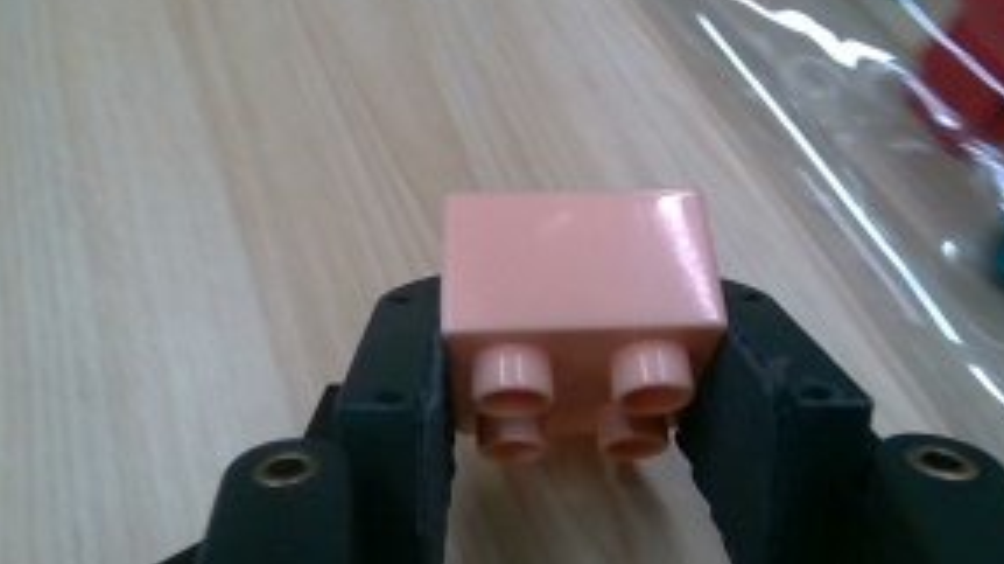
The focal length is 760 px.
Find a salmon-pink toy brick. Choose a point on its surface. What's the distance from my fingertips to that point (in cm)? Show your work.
Where the fingertips would meet: at (566, 328), depth ≈ 11.2 cm
Salmon-pink toy brick: at (582, 296), depth ≈ 8.3 cm
Forward = object depth − fingertip depth = 8.3 − 11.2 = -2.9 cm
Right of the fingertips ≈ -0.1 cm
Down from the fingertips ≈ -0.5 cm
Straight-line distance = √(forward² + right² + down²) = √((-2.9)² + (-0.1)² + (-0.5)²) = 2.9 cm
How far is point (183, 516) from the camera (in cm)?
11.4
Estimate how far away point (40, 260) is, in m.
0.14
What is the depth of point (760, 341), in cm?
8.0
